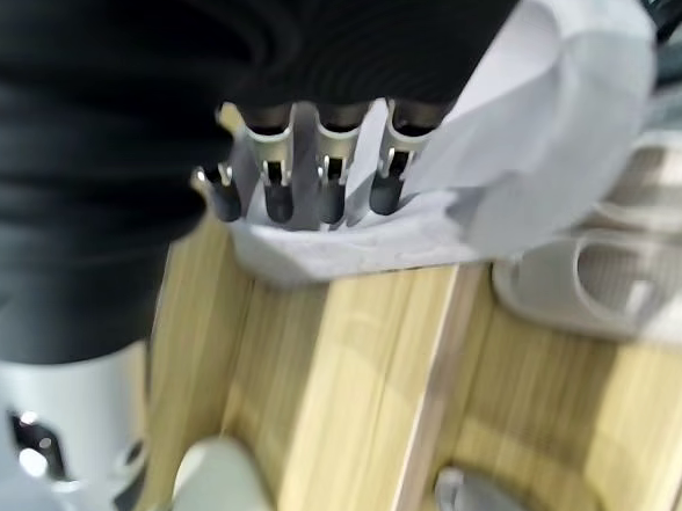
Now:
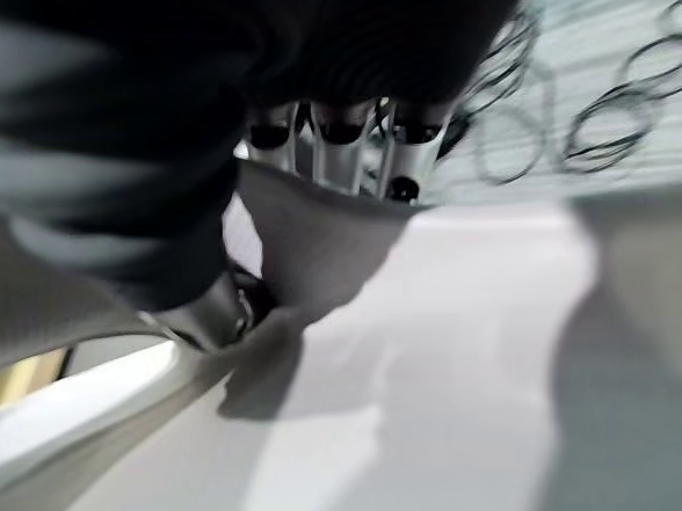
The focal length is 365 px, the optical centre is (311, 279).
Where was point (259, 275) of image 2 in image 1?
out of view
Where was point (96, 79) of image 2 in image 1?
on the gripper
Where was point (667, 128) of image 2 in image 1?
out of view
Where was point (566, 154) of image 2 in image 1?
out of view
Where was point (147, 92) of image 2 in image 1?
on the gripper
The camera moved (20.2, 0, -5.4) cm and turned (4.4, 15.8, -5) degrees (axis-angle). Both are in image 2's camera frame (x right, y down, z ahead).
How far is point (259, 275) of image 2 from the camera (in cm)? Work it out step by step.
Same point in image 1: out of view, so can't triangulate
Depth by eye ≈ 11.3 cm
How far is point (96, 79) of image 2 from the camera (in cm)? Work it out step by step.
Same point in image 1: it moves with the camera, so can't triangulate
Depth by eye ≈ 4.2 cm
